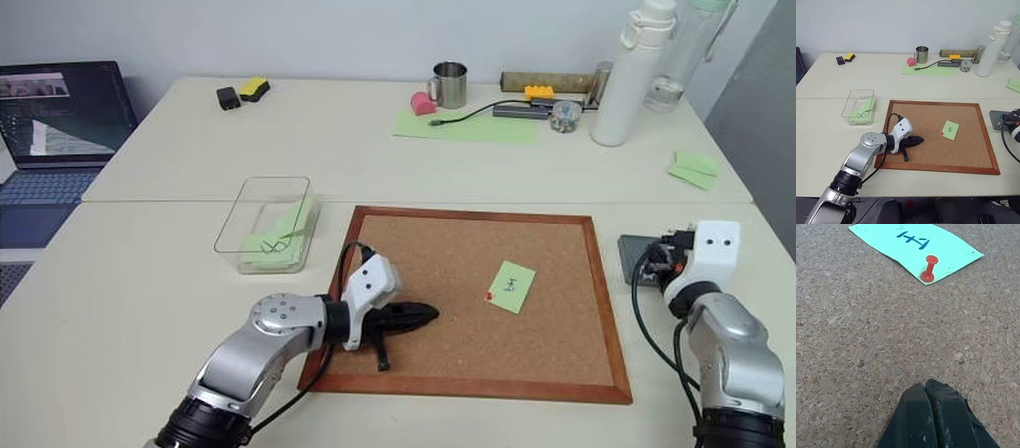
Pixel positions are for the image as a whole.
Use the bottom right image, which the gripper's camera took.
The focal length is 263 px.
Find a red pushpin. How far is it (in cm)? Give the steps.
Position in the image: (928, 268)
Edges: (925, 282), (934, 256)
Apparent size = √((934 - 925)² + (282 - 256)²) = 28 px
Real size ≈ 1.5 cm
Distance = focal length × real size / apparent size = 263 × 1.5 / 28 = 14.1 cm
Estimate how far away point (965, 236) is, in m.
0.183
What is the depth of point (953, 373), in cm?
11.3
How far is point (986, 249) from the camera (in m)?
0.175
